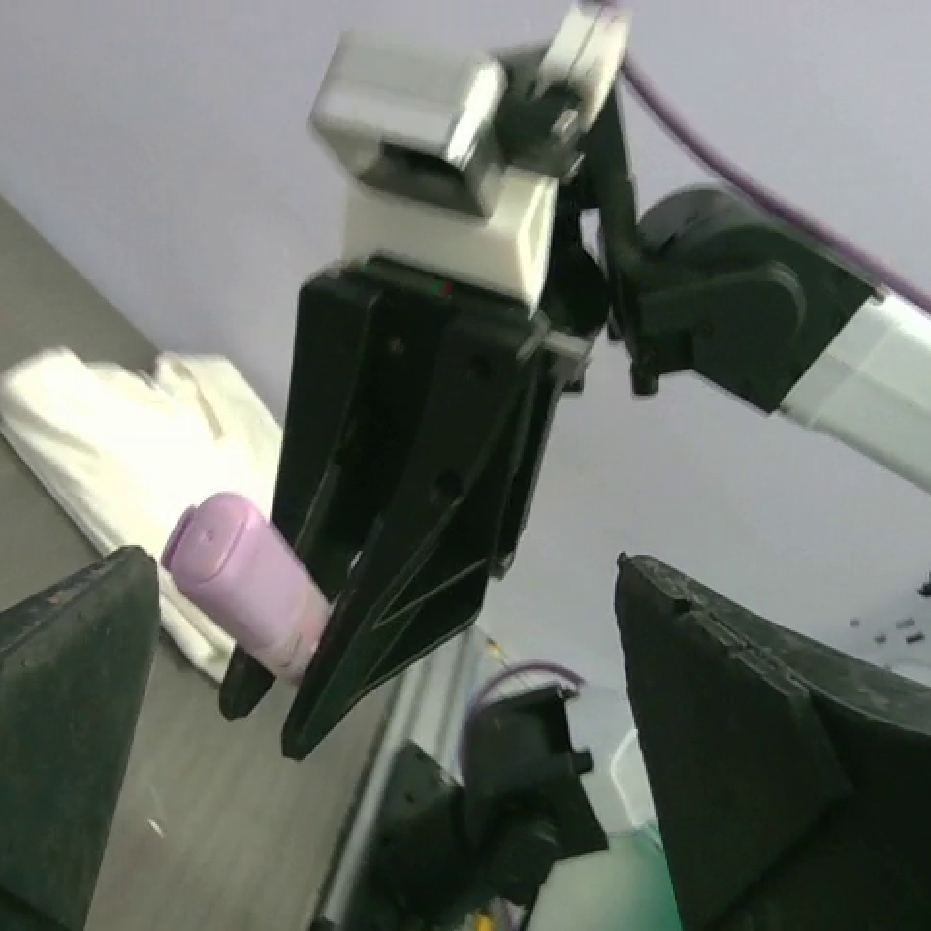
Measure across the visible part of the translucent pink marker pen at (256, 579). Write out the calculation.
True span ≈ 2.3 cm
Opposite edges: (215, 624), (288, 546)
Span in pixels = sqrt((288 - 215)^2 + (624 - 546)^2) = 107 px
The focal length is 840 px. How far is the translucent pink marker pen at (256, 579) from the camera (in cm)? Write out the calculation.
Distance from the camera = focal length * true span / span in pixels = 840 * 2.3 / 107 = 18.1 cm
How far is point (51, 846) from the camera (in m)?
0.10
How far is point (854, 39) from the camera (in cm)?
55.3
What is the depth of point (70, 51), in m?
0.66
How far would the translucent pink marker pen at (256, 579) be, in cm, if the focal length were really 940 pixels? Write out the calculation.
Distance from the camera = focal length * true span / span in pixels = 940 * 2.3 / 107 = 20.2 cm
